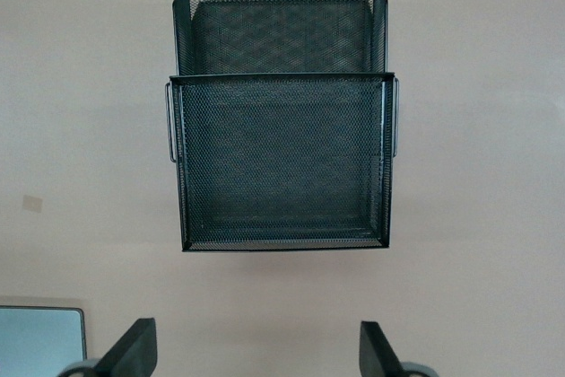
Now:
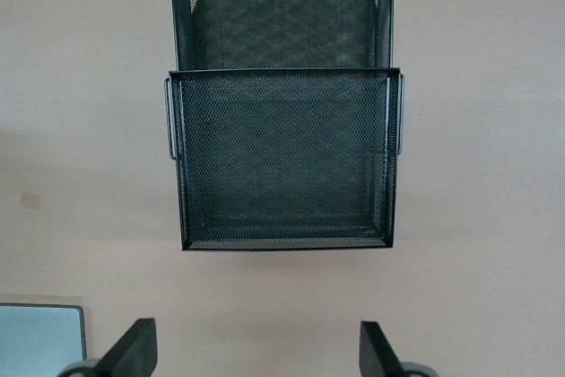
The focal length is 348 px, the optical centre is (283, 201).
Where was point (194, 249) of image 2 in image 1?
[194, 250]
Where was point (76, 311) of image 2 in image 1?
[77, 313]
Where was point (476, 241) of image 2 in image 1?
[472, 242]
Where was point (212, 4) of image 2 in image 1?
[212, 11]
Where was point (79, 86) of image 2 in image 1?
[81, 91]
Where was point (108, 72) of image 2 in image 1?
[109, 77]
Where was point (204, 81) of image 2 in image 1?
[204, 86]
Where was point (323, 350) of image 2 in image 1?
[322, 351]
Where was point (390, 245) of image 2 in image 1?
[386, 245]
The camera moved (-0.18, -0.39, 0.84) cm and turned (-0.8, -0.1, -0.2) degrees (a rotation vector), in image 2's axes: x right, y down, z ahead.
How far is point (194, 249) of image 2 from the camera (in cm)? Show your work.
In image 1: (194, 250)
Lens distortion: small
With the camera's turn undone = (194, 250) rotated by (0.8, 0.1, 0.2) degrees = (195, 245)
Shift in y = 245 - 249 = -4 px, too small to triangulate
Estimated depth ≈ 40.7 cm
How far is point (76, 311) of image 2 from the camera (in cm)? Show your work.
In image 1: (77, 313)
Lens distortion: small
With the camera's turn undone = (77, 313) rotated by (0.8, 0.1, 0.2) degrees = (78, 307)
Shift in y = 307 - 311 = -4 px, too small to triangulate
Estimated depth ≈ 57.5 cm
